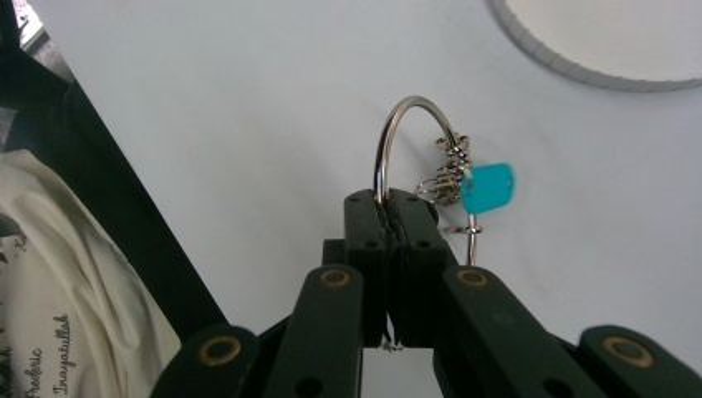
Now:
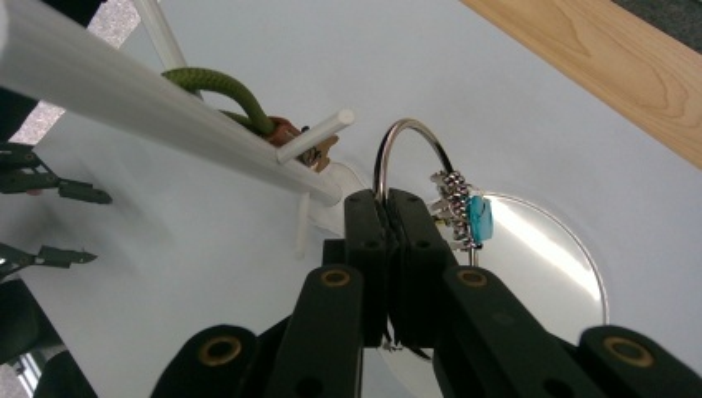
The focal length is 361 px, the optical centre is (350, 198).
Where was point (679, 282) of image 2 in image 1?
out of view
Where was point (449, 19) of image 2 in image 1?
out of view
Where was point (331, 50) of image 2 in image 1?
out of view
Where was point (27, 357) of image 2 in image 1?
out of view
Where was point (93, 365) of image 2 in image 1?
[69, 36]
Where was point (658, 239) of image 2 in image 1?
out of view
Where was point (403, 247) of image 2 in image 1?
on the gripper
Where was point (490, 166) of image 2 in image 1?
out of view
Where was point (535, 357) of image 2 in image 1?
on the gripper
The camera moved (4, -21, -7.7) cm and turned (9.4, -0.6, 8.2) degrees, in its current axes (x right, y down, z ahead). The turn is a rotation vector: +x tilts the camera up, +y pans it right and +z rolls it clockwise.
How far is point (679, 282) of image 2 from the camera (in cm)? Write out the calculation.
In image 1: out of view, so can't triangulate
Depth ≈ 25.0 cm
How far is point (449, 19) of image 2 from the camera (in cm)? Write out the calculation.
In image 1: out of view, so can't triangulate
Depth ≈ 31.0 cm
